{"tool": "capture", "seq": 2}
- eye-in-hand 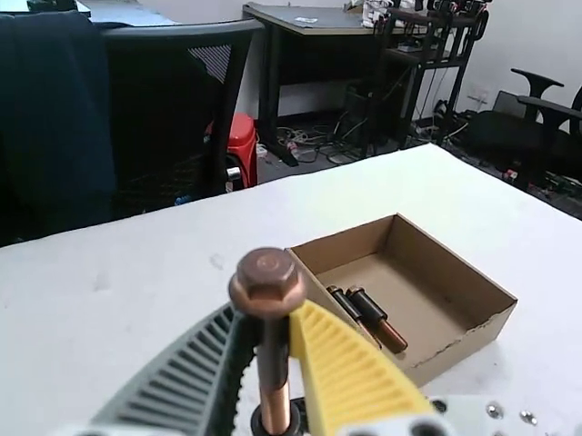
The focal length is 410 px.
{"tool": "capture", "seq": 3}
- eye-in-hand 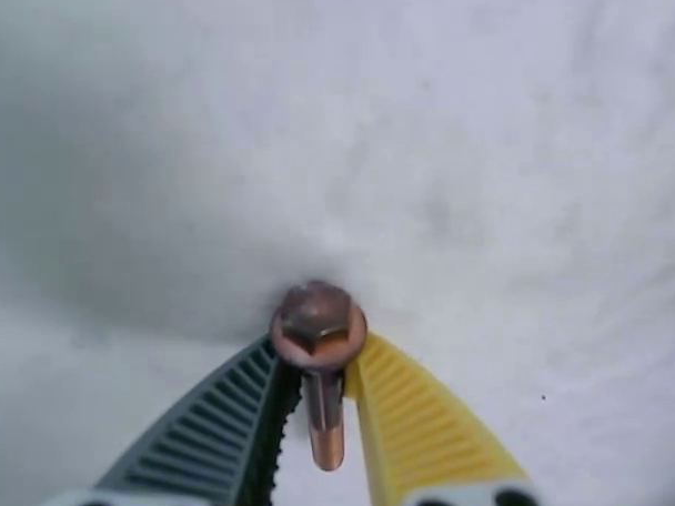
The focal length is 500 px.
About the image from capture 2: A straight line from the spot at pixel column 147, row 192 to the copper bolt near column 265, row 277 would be 71.5cm long.
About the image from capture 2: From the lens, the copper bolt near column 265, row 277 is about 10.8cm away.
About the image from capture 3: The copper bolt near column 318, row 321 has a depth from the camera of 10.5cm.
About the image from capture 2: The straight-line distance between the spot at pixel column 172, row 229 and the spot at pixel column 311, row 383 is 42.3cm.
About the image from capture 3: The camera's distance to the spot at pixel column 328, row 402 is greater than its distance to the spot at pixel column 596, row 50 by 3.6cm.
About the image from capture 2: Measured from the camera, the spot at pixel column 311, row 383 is 9.3cm away.
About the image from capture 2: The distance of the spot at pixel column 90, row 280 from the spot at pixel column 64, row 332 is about 6.6cm.
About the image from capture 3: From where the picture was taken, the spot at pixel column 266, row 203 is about 9.3cm away.
